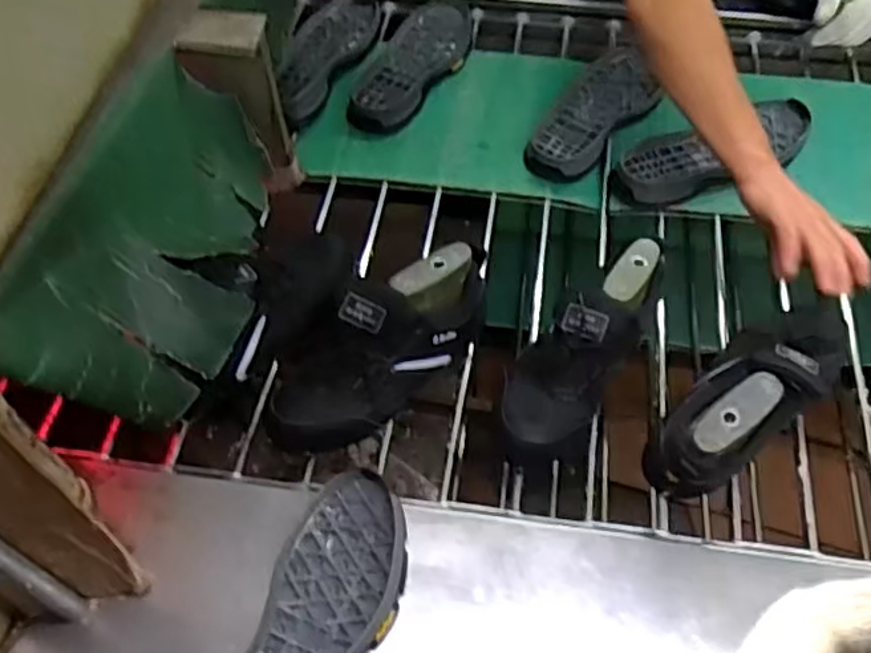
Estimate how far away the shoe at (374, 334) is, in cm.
78.7
